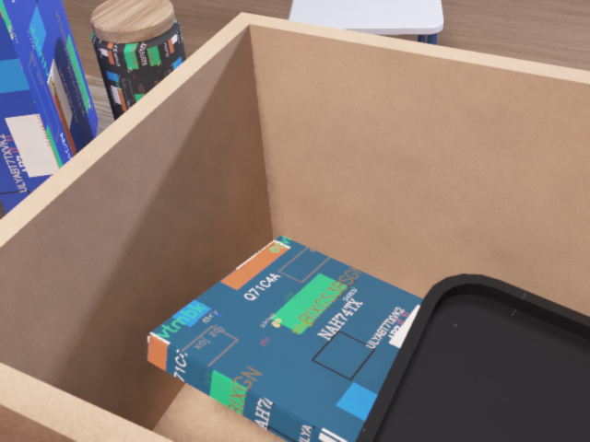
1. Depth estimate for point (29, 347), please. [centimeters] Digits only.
33.2
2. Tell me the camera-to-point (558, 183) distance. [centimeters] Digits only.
41.6
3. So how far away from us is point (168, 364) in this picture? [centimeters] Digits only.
37.4
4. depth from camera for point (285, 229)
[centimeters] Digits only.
56.1
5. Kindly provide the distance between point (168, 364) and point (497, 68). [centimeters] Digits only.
25.0
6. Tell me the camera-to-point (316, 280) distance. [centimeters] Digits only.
44.2
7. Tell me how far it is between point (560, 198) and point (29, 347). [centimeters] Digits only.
31.9
